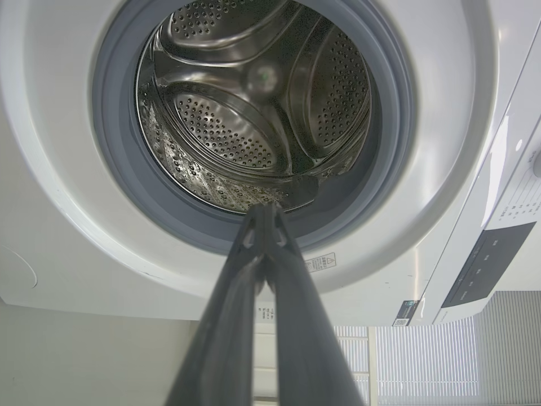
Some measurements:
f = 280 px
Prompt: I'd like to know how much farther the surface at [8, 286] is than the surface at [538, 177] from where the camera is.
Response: 13.9cm

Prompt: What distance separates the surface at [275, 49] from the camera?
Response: 58.4cm

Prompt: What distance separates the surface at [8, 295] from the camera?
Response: 45.8cm

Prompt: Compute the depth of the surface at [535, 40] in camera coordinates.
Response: 22.6cm

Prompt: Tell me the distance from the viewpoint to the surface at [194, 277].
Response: 42.7cm

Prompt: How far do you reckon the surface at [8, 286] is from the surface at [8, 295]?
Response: 2.9cm

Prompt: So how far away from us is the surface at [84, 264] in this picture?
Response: 39.9cm

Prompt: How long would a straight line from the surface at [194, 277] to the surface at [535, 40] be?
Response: 47.5cm

